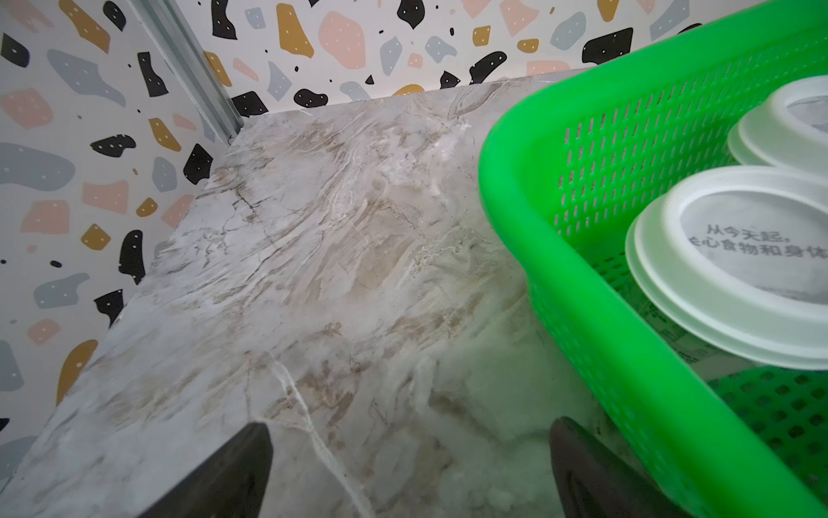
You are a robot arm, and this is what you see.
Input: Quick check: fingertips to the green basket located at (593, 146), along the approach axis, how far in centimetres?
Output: About 10.1 centimeters
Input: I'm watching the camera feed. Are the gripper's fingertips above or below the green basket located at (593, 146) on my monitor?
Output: Below
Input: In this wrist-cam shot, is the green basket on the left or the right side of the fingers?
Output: Right
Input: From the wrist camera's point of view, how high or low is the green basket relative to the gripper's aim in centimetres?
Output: Up 7.3 centimeters
